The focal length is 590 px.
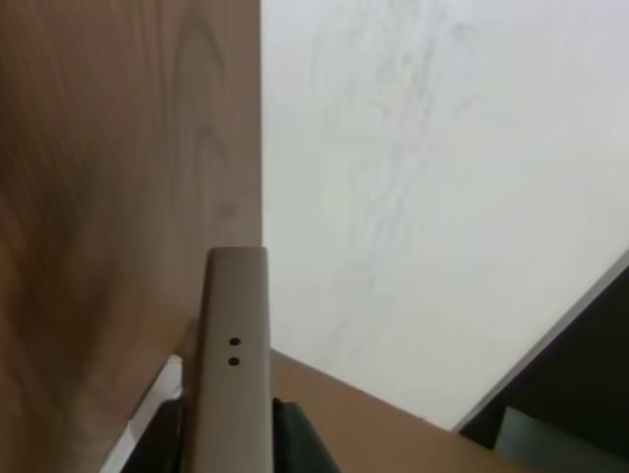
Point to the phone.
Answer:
(234, 424)

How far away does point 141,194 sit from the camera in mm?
424

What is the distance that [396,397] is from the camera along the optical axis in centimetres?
104.7

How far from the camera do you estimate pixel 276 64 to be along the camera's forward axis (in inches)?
20.88

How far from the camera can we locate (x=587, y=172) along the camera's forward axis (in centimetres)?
48.6

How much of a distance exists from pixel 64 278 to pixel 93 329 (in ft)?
0.276

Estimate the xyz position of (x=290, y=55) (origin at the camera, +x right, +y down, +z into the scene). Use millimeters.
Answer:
(-22, -157, 513)

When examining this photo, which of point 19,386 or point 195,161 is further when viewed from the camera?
point 195,161

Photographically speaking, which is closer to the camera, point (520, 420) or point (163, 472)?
point (163, 472)

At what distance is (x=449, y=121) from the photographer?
19.66 inches

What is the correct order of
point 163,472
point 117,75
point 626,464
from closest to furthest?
point 163,472
point 117,75
point 626,464

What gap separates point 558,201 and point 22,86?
0.432 meters

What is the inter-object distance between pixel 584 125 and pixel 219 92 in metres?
0.278

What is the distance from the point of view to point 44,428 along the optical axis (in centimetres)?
42.5

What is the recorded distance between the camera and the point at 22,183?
0.292 meters

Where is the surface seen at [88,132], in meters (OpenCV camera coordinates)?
(-0.131, -0.060, 0.329)

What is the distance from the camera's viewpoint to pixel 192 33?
0.398 m

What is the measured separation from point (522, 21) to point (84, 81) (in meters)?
0.283
